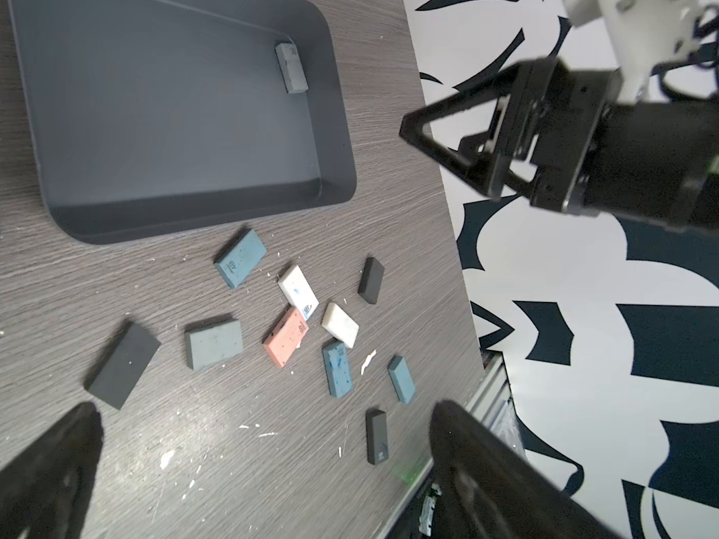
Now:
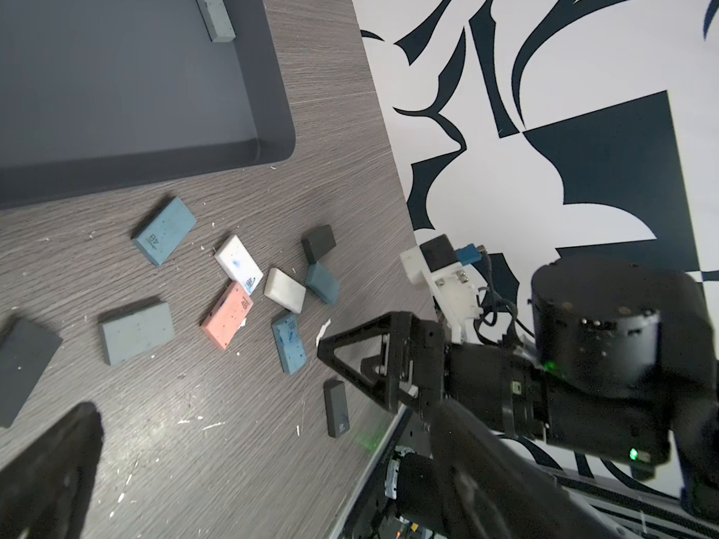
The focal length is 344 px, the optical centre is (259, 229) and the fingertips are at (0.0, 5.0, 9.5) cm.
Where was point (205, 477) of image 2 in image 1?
[258, 479]
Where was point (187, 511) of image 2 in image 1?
[242, 507]
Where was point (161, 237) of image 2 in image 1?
[238, 264]
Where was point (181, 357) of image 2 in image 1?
[246, 369]
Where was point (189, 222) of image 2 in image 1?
[260, 252]
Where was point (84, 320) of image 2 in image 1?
[175, 328]
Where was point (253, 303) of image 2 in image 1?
[308, 328]
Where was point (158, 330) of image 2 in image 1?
[231, 343]
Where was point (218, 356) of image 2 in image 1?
[275, 372]
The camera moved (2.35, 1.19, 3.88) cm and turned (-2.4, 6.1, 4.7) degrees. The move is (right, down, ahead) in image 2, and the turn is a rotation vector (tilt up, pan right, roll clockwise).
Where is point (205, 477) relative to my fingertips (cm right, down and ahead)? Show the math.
Match in image 1: (258, 479)
Lens distortion: small
With the camera's turn undone = (258, 479) rotated by (2.4, -6.1, -4.7) degrees = (241, 459)
Shift in x = 241 − 205 = 36 px
Pixels from centre = 241 − 259 = -18 px
Depth = (focal length × move right − pixels from centre × move ahead) / shift = (344 × 2.35 − (-18) × 3.88) / 36 = (808.4 − (-69.84)) / 36 = 878.24 / 36 = 24.4 cm
Right of the camera ≈ -3.8 cm
Down from the camera ≈ 16.5 cm
From the fingertips = (right, down, depth) − fingertips = (-3.8, 16.5, 24.4) − (0.0, 5.0, 9.5) = (-3.8, 11.5, 14.9) cm
Between the fingers? no
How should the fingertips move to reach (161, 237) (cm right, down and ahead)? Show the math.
Match in image 1: (238, 264)
Lens distortion: small
With the camera's turn undone = (238, 264) rotated by (2.4, -6.1, -4.7) degrees = (203, 253)
Shift in x = 203 − 161 = 42 px
Pixels from centre = 203 − 259 = -56 px
Depth = (focal length × move right − pixels from centre × move ahead) / shift = (344 × 2.35 − (-56) × 3.88) / 42 = (808.4 − (-217.28)) / 42 = 1025.68 / 42 = 24.4 cm
Right of the camera = (x − centre x) × depth / focal length = (161 − 259) × 24.4 / 344 = -7.0 cm
Down from the camera = (y − centre y) × depth / focal length = (237 − 229) × 24.4 / 344 = 0.6 cm
From the fingertips = (right, down, depth) − fingertips = (-7.0, 0.6, 24.4) − (0.0, 5.0, 9.5) = (-7.0, -4.4, 14.9) cm
Between the fingers? no
